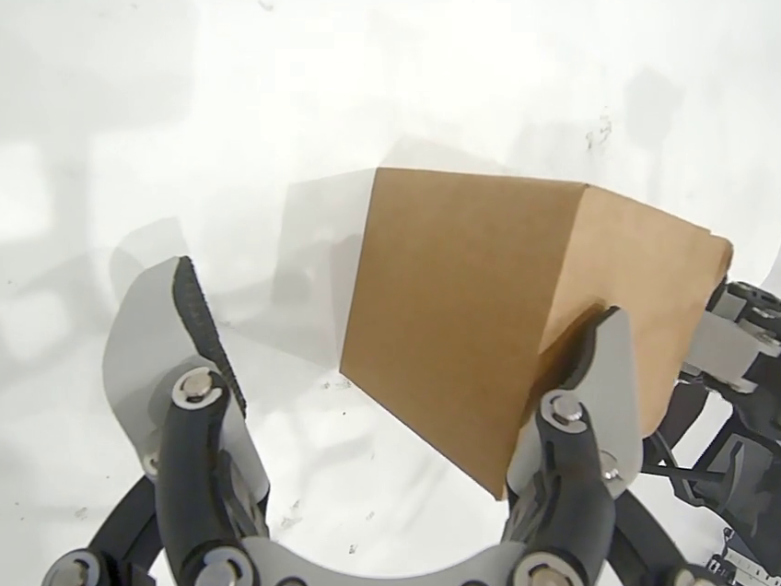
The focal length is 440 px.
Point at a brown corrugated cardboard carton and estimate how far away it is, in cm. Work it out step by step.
Location: (481, 277)
Opposite edges: (461, 468), (566, 182)
Apparent size = sqrt((566 - 461)**2 + (468 - 182)**2) = 305 px
Real size ~ 7.9 cm
Distance = focal length * real size / apparent size = 440 * 7.9 / 305 = 11.4 cm
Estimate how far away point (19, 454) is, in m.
0.115
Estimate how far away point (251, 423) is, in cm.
15.6
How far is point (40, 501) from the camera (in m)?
0.122
